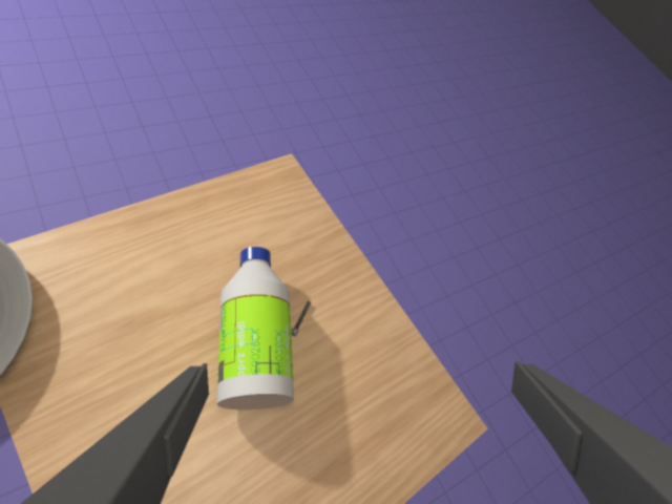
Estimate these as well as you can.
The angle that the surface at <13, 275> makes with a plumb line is 58°.
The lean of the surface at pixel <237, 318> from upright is 55°.
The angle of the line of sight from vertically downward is 34°.
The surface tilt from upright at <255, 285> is 83°.
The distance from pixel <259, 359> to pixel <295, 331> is 8.2 cm.
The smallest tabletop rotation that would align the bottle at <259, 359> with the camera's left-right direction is 85°.
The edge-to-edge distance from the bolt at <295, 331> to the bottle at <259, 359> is 1.3 cm.
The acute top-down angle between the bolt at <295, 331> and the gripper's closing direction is 67°.
